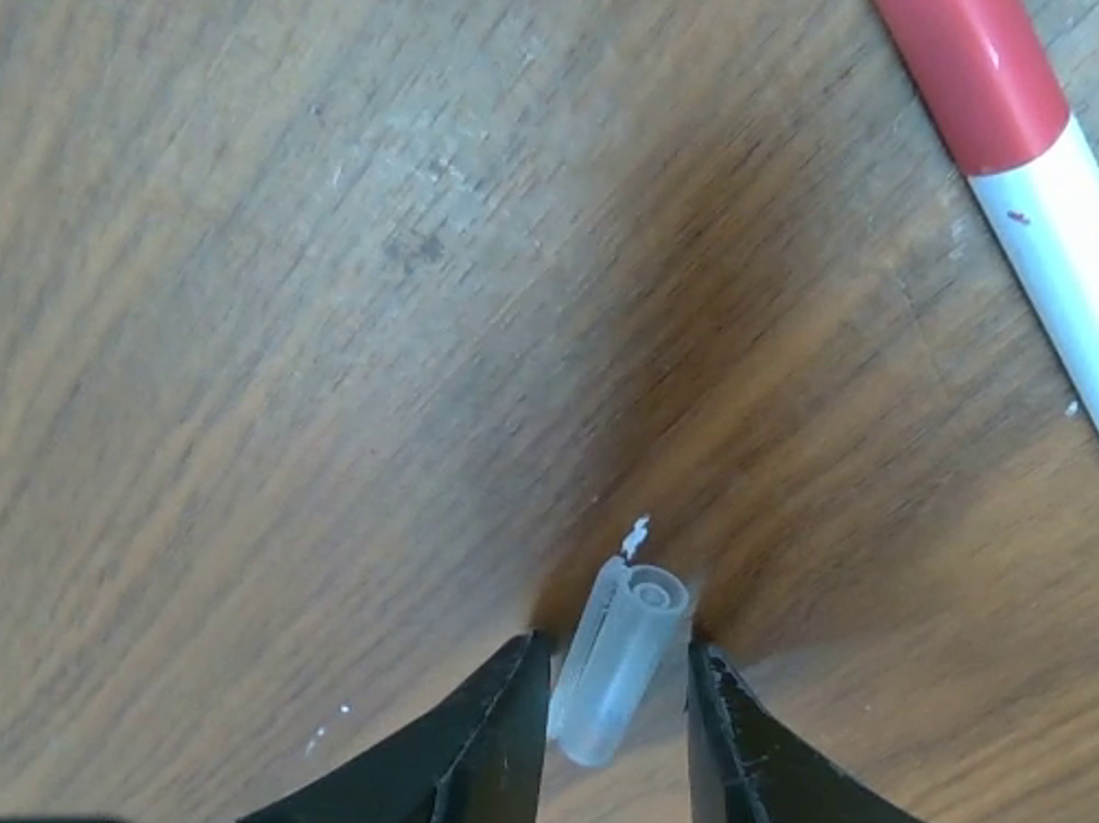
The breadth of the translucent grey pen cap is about 0.6 inches.
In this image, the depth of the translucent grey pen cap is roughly 5.7 inches.
